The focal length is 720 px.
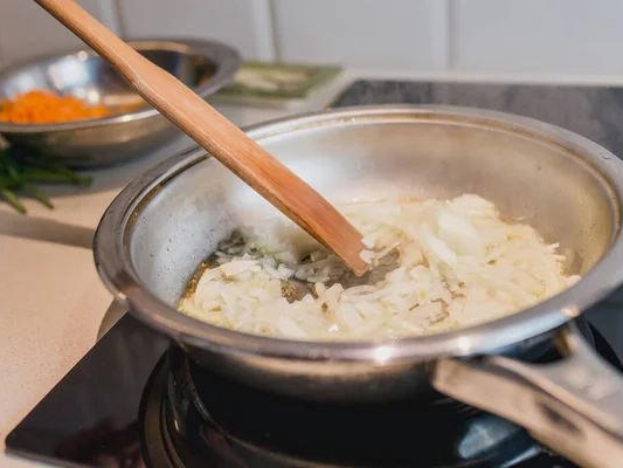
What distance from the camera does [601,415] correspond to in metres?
0.34

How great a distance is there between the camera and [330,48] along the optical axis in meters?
1.09

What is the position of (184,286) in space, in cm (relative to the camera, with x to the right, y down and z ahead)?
(-11, 5, 63)

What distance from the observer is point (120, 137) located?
2.76ft

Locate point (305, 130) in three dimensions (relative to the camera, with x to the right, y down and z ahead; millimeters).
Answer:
(-6, -102, 711)

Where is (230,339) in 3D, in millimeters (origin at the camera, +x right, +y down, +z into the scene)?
(-44, 57, 393)

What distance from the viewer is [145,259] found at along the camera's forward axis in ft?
1.86

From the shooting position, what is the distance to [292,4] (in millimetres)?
1059

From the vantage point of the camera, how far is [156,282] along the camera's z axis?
58cm

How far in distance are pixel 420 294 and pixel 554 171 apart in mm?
168

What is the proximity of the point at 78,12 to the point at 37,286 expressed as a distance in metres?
0.26

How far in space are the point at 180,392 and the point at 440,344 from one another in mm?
228

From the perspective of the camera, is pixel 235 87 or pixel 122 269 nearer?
pixel 122 269

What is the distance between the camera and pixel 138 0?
3.75 ft

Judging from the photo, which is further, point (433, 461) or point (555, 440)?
point (433, 461)

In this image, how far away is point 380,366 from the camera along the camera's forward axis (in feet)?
1.26

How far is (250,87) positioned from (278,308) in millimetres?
563

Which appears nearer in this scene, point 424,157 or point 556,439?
point 556,439

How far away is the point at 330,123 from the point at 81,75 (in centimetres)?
53

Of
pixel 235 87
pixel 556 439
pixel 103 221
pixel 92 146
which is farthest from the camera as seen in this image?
pixel 235 87

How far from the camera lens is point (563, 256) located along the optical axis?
60cm

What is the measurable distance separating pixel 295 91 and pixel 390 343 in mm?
684

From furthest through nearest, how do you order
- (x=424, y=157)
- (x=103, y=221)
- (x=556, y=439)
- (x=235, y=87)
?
1. (x=235, y=87)
2. (x=424, y=157)
3. (x=103, y=221)
4. (x=556, y=439)
